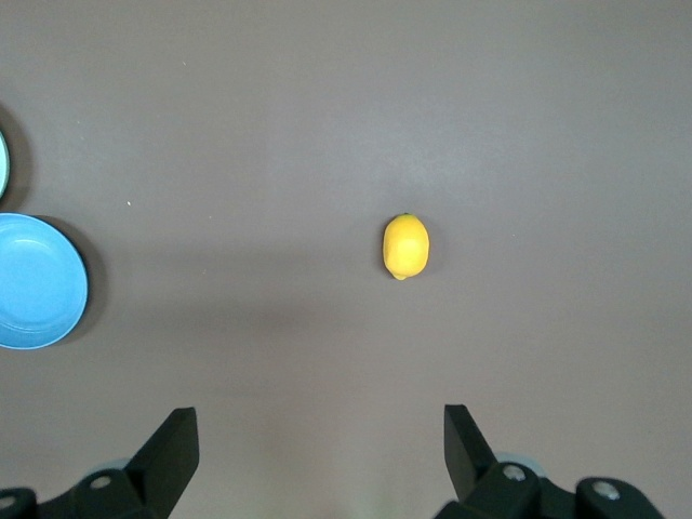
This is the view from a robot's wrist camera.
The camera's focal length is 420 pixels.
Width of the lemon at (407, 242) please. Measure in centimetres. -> 6.1 centimetres, roughly.
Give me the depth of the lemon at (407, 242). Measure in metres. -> Estimated at 0.549 metres.
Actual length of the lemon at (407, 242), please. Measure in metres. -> About 0.088 metres, I think.
